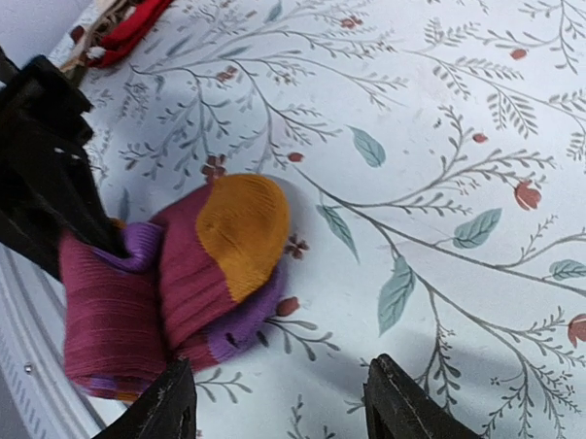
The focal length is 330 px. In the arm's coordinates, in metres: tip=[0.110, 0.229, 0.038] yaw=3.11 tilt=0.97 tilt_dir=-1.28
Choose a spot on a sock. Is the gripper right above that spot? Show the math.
Sock: pixel (226, 230)
Where the gripper would land: (312, 368)
Gap right in the picture ≈ -0.026 m
Gap up in the picture ≈ 0.055 m
Picture right, in the arm's axes = (cos(yaw), sin(yaw)) = (cos(3.11), sin(3.11)) = (-1.000, 0.032)
Picture up, in the arm's axes = (-sin(yaw), cos(yaw)) = (-0.032, -1.000)
Move = gap right × picture right + gap up × picture up = -0.026 × (-1.000, 0.032) + 0.055 × (-0.032, -1.000) = (0.024, -0.056) m
Goal = tip + move = (0.110, 0.229) + (0.024, -0.056) = (0.134, 0.173) m
Length of the move = √(0.024² + (-0.056)²) = 0.061 m
Lined up (within 0.02 m)? 0.061 ≥ 0.02, so no
